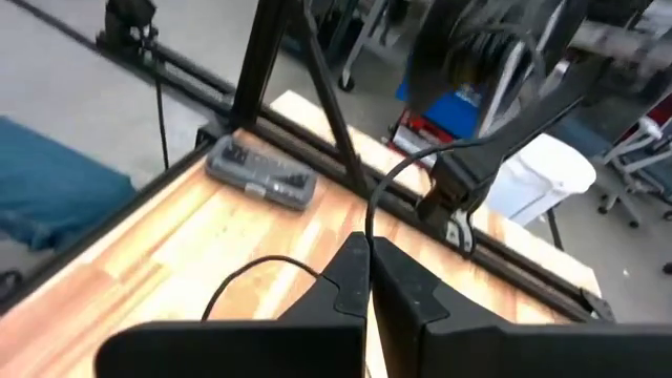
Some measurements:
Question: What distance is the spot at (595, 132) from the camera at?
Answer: About 243.3 cm.

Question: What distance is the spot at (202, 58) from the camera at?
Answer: About 199.5 cm.

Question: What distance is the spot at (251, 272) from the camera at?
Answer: About 40.8 cm.

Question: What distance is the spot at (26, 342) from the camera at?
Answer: About 28.3 cm.

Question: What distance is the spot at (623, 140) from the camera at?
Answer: About 243.0 cm.

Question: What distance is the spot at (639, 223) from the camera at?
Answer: About 300.7 cm.

